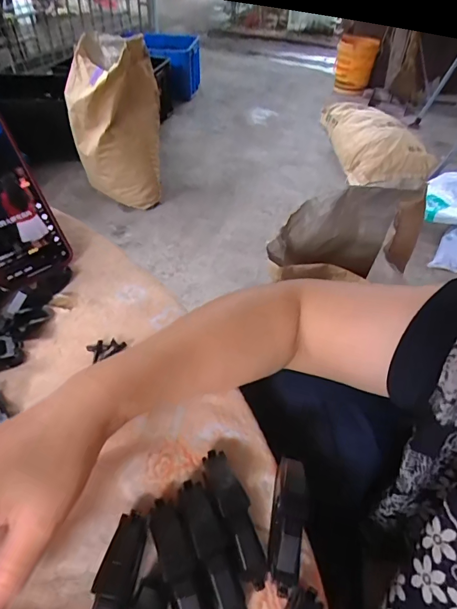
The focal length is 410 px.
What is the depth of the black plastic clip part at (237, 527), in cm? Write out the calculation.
Edges: (210, 451), (263, 587)
Physical size ≈ 9.2 cm
Size in pixels = √((263 − 210)² + (587 − 451)²) = 146 px
Distance from the camera = focal length × physical size / size in pixels = 410 × 9.2 / 146 = 25.8 cm
